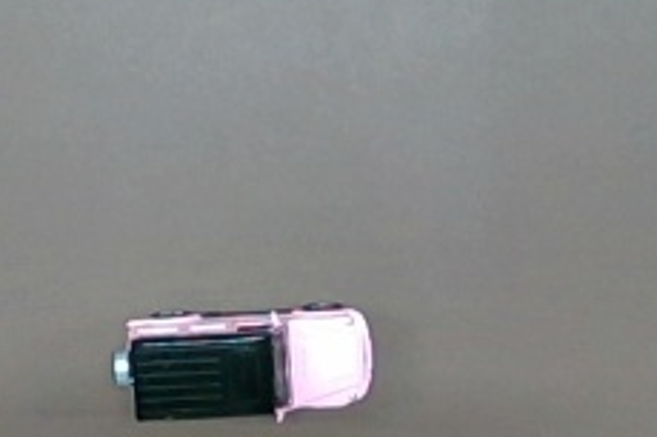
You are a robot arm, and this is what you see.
The true width of the pink jeep toy at (x=278, y=364) is 5.4 centimeters.
At full length, the pink jeep toy at (x=278, y=364) measures close to 12.9 centimeters.
The z-distance from the camera to the pink jeep toy at (x=278, y=364) is 55.2 centimeters.
